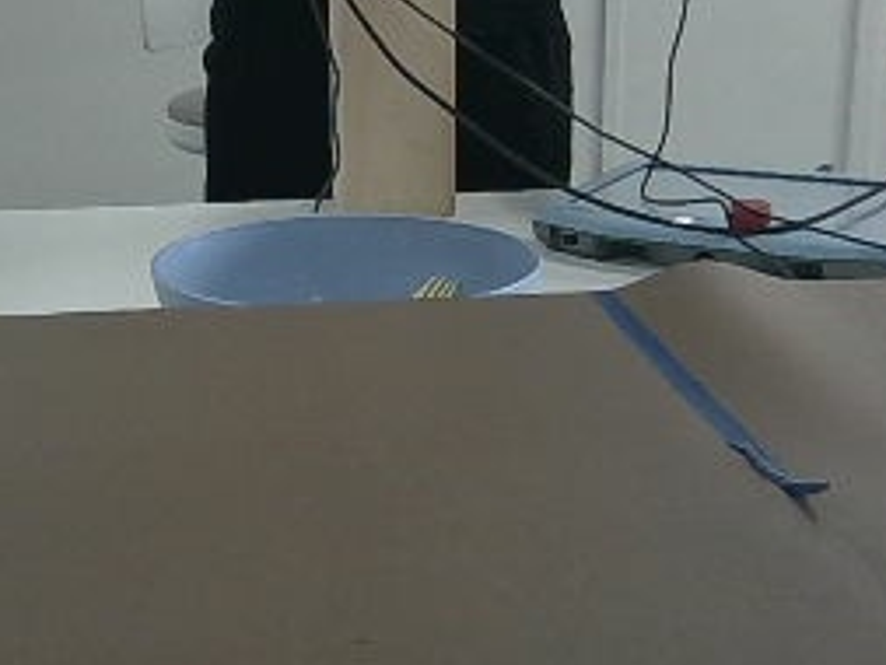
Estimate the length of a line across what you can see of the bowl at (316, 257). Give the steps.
Real size ≈ 19.6 cm
Edge pixels: (152, 264), (533, 252)
Size in the image = sqrt((533 - 152)^2 + (264 - 252)^2) = 381 px
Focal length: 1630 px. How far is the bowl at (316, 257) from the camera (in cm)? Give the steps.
Depth = focal length * real size / size in the image = 1630 * 19.6 / 381 = 83.9 cm
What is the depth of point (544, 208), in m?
1.244
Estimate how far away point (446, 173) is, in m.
1.305
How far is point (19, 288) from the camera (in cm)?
114.7
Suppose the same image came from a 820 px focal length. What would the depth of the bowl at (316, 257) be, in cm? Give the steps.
Depth = focal length * real size / size in the image = 820 * 19.6 / 381 = 42.2 cm
